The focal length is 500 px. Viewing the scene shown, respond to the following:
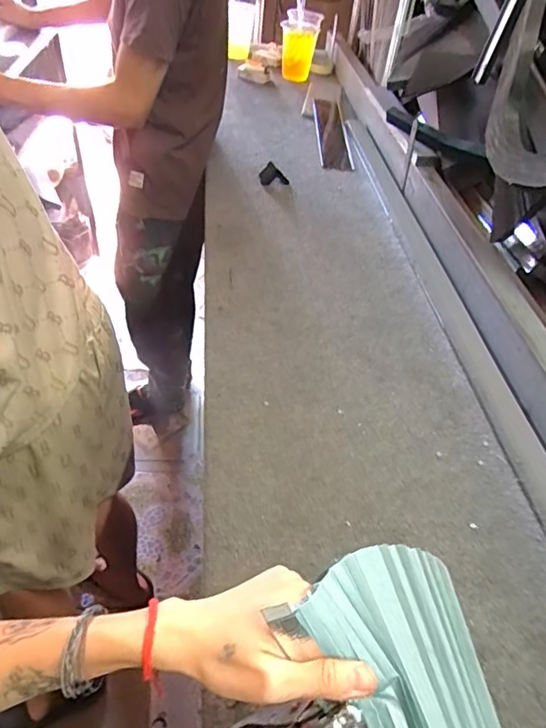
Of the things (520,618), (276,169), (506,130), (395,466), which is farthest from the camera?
(276,169)

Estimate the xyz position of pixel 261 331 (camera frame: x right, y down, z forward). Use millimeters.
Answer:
(-16, -47, 719)

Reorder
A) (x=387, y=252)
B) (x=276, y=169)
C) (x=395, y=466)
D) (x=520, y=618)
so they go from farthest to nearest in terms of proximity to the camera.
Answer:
(x=276, y=169), (x=387, y=252), (x=395, y=466), (x=520, y=618)

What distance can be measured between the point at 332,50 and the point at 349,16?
0.354ft

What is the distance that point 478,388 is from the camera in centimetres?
67.6

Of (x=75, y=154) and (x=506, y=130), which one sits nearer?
(x=506, y=130)

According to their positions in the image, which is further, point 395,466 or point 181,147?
point 181,147

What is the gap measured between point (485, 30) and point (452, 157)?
20.1cm

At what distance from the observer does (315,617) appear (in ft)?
0.882

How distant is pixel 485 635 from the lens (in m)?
0.458

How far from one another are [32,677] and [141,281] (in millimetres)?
1019

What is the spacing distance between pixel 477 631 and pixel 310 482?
0.676ft

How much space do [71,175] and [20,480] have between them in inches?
54.31

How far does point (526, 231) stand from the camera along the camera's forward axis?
80.8cm

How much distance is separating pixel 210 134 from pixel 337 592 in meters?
0.988

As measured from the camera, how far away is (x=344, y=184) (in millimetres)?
1060

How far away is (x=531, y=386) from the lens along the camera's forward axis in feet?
2.042

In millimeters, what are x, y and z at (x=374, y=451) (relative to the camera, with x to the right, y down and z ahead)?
(118, 102, 588)

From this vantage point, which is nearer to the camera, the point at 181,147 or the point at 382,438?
the point at 382,438

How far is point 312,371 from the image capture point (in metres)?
0.668

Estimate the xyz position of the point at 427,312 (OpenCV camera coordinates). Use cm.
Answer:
(24.2, -8.1, 78.7)

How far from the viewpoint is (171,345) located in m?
1.429

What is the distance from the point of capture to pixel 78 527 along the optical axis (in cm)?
80.9
